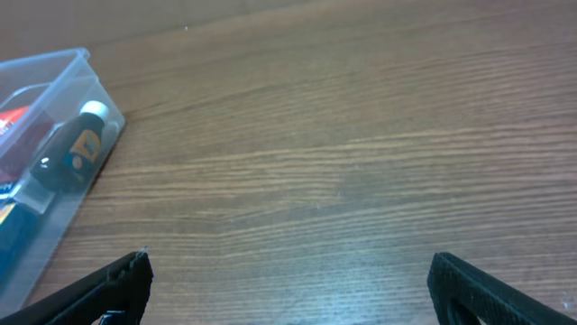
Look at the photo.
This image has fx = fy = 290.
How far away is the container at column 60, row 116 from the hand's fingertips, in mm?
The gap is 330 millimeters.
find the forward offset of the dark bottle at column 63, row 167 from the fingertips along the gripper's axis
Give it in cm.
19.7 centimeters.
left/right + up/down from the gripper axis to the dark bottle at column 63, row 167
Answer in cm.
Go 23.2 centimeters left and 5.9 centimeters down.
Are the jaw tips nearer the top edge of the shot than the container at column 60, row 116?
No.
